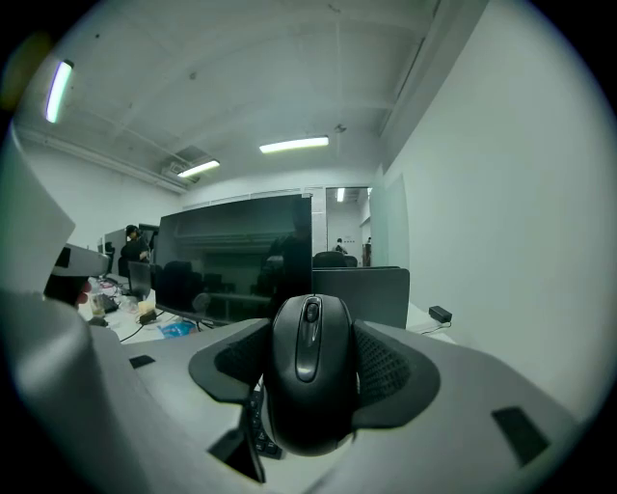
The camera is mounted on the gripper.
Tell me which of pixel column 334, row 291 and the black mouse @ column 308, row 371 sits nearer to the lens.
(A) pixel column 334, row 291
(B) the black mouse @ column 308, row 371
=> B
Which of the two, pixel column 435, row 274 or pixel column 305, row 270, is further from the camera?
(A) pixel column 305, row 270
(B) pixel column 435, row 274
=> B
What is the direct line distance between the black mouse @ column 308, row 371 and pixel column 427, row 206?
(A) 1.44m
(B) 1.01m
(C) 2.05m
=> C
